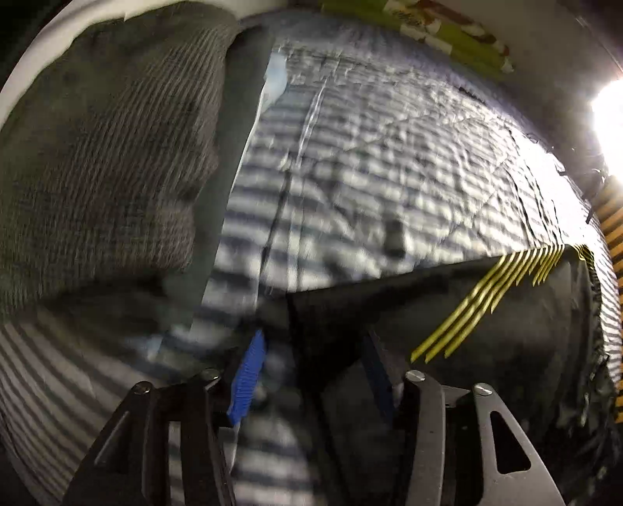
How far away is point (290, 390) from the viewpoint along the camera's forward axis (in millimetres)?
115

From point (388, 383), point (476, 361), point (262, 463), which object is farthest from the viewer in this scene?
point (476, 361)

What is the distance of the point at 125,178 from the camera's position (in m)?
0.07

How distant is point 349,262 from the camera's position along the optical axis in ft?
0.50

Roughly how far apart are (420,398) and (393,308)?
0.08 m

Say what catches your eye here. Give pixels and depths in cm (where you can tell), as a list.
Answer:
- black trousers (486, 350): 13.1 cm
- grey ribbed garment (101, 155)

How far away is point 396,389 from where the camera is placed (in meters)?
0.07

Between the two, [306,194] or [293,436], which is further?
[306,194]

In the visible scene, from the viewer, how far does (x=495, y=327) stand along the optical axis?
0.14 metres

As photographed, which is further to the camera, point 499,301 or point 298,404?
point 499,301

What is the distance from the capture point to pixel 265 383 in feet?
0.38

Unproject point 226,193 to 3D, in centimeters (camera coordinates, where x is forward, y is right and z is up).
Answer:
(11.2, -4.3, 3.5)

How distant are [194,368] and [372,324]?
106 millimetres

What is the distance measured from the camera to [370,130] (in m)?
0.21

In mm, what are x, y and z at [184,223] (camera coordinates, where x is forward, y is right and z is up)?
(85, -51, 16)

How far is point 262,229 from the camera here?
0.15m

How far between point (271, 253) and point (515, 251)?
0.24 meters

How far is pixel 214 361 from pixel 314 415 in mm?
62
